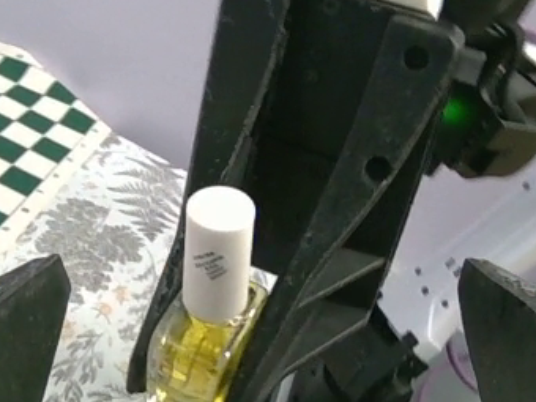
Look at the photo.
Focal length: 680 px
| object width the white cap | 1.5 centimeters |
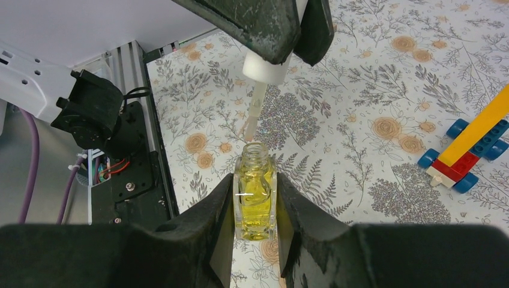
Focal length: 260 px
| object width the bottle | 1.9 centimeters |
